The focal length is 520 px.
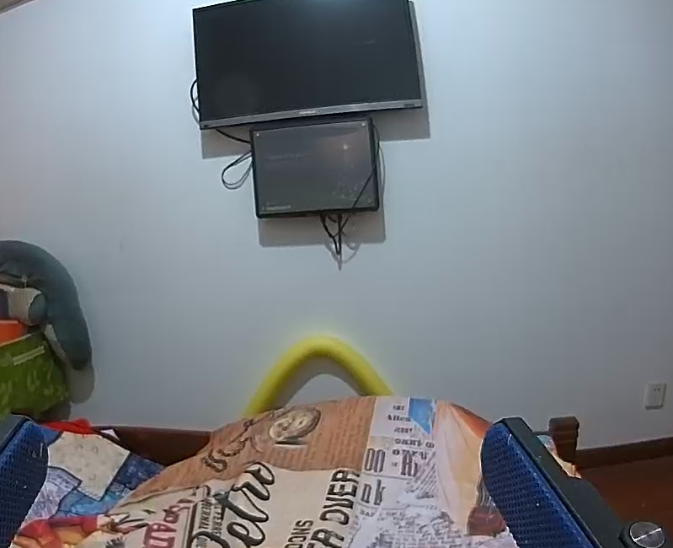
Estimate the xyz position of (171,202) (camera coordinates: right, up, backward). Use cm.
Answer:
(-56.8, 24.9, -173.6)

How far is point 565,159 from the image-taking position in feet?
5.191

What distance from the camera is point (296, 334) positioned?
174.3 cm

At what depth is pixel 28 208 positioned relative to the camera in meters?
1.798

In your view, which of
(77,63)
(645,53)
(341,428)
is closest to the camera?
(341,428)

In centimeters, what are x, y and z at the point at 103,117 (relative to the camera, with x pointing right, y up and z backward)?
(-84.6, 58.5, -172.8)

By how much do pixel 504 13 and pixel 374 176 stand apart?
2.437 feet

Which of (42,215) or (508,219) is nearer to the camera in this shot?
(508,219)

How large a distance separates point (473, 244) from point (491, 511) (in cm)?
112.7

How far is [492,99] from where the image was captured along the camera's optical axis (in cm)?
158.5

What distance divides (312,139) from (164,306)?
0.782 meters

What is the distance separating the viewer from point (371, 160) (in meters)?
1.575

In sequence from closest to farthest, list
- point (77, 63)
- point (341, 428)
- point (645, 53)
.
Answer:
point (341, 428) → point (645, 53) → point (77, 63)

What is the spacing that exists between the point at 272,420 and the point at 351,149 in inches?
36.26

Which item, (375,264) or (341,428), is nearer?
(341,428)

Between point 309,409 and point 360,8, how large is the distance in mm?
1251

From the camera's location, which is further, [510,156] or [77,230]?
[77,230]

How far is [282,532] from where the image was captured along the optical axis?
0.609 metres

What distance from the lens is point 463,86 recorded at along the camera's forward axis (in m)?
1.590

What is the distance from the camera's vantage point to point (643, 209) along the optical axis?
157.0 centimetres

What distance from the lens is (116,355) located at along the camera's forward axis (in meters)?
1.820

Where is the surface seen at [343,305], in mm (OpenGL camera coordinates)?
(23, -103, -1717)

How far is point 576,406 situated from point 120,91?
6.552 ft
